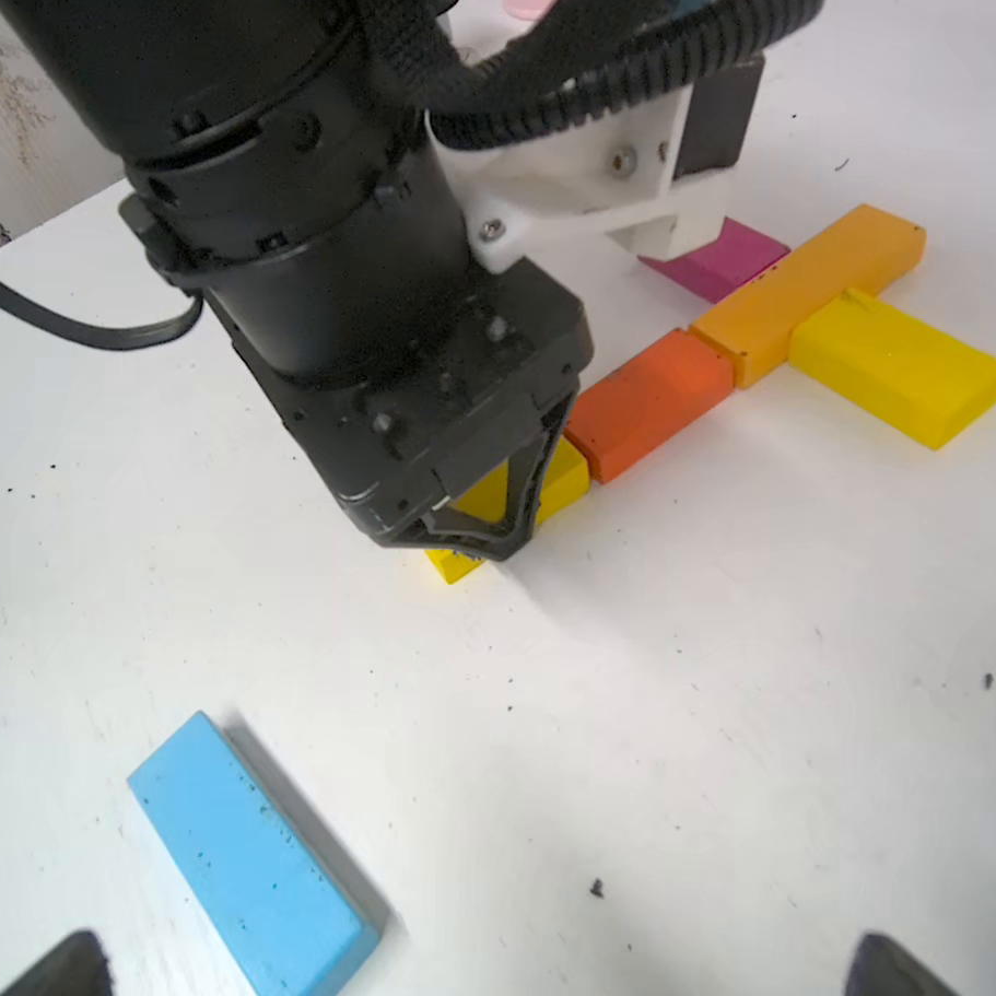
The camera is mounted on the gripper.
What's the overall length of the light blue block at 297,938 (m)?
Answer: 0.085m
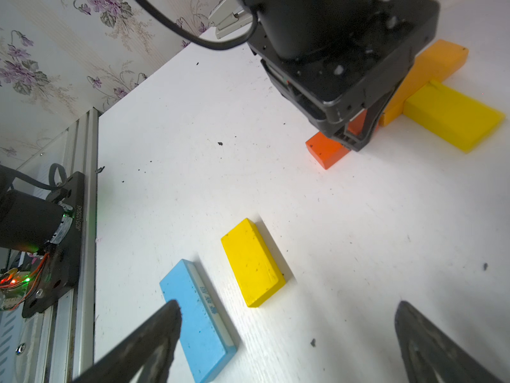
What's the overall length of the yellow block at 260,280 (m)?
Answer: 0.060m
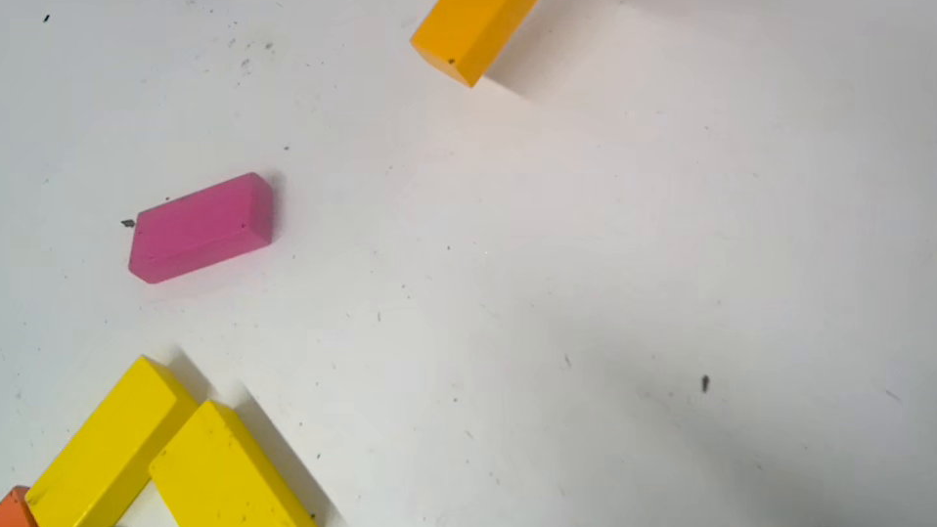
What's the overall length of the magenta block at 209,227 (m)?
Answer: 0.066m
